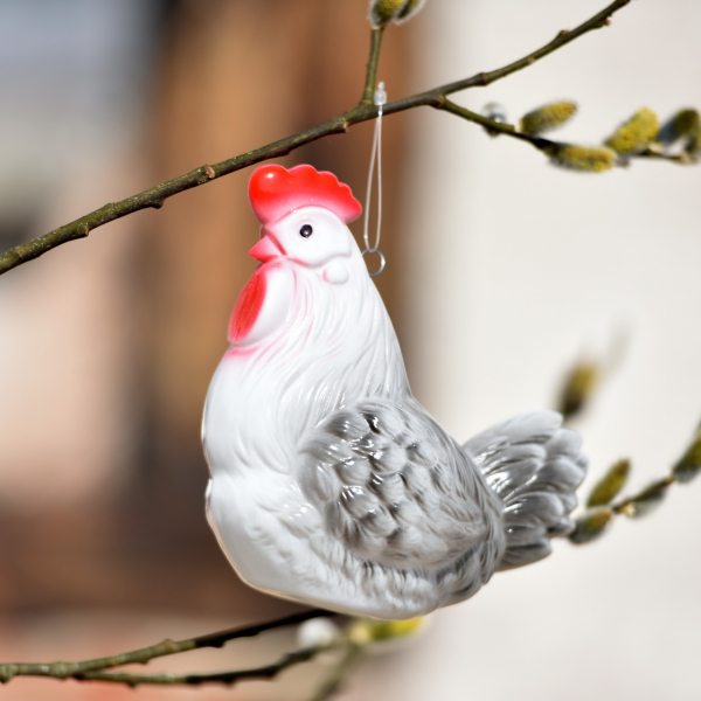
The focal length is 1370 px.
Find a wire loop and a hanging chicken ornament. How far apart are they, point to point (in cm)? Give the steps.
Wire loop: at (369, 188), depth ≈ 22.2 cm
Hanging chicken ornament: at (358, 435), depth ≈ 20.3 cm
Difference across the image ≈ 3.9 cm
Depth difference = 22.2 − 20.3 = 1.9 cm
Total distance = √(difference across the image² + depth difference²) = √(3.9² + 1.9²) = 4.3 cm
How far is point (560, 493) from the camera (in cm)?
22.9
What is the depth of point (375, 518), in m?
0.20
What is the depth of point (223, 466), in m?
0.20
